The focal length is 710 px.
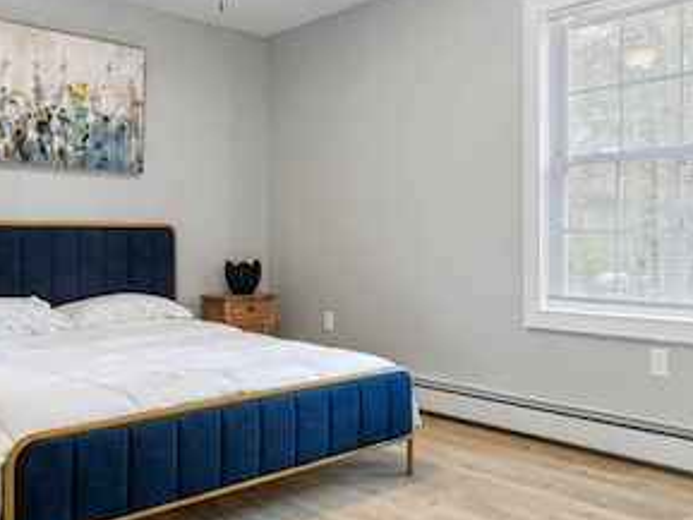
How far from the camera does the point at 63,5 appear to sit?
4430 mm

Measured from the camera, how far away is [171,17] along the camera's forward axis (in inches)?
195

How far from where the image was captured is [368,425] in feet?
10.1

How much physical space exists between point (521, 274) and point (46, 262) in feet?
9.17

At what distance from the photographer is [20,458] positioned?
2.12 metres

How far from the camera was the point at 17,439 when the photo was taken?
214 centimetres

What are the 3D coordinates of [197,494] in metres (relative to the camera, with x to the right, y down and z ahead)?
(-0.52, 0.82, 2.52)

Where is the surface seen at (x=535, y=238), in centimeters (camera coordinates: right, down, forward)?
(101, -12, 376)

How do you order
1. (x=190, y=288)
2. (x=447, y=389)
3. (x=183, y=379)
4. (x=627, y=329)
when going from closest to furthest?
1. (x=183, y=379)
2. (x=627, y=329)
3. (x=447, y=389)
4. (x=190, y=288)

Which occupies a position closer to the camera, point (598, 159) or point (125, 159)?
point (598, 159)

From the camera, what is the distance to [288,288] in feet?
17.7

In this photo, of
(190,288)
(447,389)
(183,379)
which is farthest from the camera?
(190,288)

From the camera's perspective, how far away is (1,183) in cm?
423

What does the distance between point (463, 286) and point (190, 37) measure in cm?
266

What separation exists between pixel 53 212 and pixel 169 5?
158cm

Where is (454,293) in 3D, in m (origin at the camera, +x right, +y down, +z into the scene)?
(0.65, 0.20, 4.24)

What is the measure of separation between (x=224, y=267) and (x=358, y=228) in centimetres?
113

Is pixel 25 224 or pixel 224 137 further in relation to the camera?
pixel 224 137

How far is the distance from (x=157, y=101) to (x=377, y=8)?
5.34ft

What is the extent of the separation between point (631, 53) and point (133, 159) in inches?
122

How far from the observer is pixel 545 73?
3.74 metres

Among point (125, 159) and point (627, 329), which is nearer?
point (627, 329)

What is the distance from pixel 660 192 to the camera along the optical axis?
3342 mm
